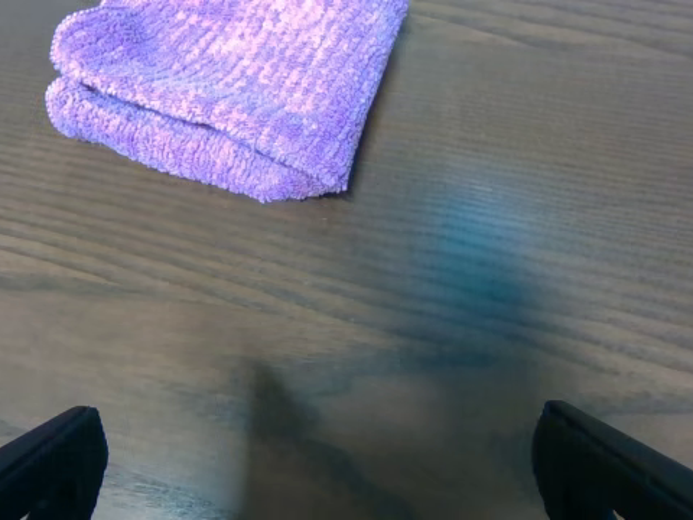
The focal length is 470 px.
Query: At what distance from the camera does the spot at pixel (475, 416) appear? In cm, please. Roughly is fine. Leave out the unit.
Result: 17
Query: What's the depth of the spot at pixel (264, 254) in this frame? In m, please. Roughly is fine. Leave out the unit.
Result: 0.20
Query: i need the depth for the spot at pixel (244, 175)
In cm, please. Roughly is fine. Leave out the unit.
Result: 21
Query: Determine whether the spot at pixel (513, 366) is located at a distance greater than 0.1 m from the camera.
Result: yes
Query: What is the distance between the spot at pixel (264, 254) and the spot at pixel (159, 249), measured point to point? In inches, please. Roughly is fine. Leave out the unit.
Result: 2
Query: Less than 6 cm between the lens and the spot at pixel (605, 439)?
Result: no
